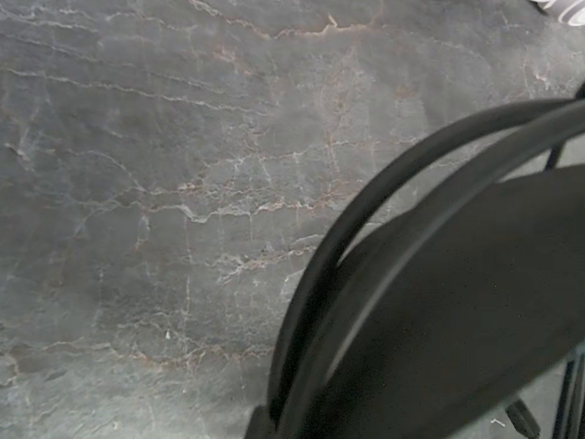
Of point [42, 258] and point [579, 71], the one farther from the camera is point [579, 71].
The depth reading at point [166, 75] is 0.15 m.
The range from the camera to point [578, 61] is 0.33 m.
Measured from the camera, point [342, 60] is 0.20 m away.
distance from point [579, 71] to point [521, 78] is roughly 0.09 m
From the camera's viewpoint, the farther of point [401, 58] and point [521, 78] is point [521, 78].
